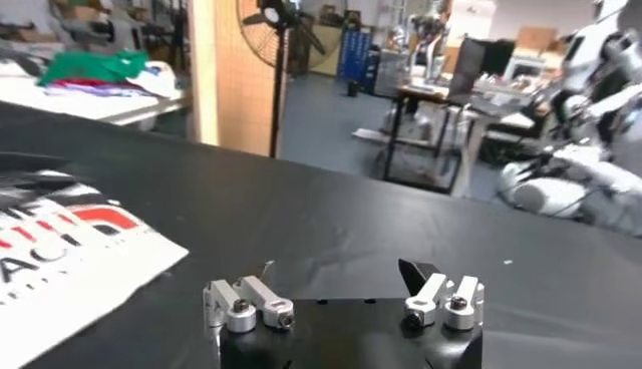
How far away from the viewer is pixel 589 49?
209.9 cm

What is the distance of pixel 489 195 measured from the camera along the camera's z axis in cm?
271.0

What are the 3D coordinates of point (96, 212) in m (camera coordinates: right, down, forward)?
(-0.297, 0.030, 0.430)

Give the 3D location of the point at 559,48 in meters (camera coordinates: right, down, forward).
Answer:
(4.214, -2.508, 5.817)

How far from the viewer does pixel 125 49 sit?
8.300 ft

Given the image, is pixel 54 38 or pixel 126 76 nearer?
pixel 126 76

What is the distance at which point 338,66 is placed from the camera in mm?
6832

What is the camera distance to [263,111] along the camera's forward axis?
1975 mm

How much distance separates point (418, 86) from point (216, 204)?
2.011m

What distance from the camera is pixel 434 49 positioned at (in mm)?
3770

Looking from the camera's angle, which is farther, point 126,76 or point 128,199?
point 126,76

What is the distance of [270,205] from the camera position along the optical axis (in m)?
0.518

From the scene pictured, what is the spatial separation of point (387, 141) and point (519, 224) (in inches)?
123.75

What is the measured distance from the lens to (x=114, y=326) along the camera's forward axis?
295 millimetres

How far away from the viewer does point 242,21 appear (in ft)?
4.920

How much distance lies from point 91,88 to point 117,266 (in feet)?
2.668

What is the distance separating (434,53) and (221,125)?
2.866m

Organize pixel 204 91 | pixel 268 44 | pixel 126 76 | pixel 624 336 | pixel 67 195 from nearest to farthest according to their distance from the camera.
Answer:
pixel 624 336 < pixel 67 195 < pixel 126 76 < pixel 204 91 < pixel 268 44

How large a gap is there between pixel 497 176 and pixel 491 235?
2916mm

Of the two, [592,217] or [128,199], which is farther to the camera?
[592,217]

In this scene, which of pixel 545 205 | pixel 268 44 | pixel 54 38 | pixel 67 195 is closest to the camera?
pixel 67 195

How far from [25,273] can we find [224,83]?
1760mm

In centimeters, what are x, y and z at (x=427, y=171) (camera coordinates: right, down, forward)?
(95.7, -16.0, 300.3)
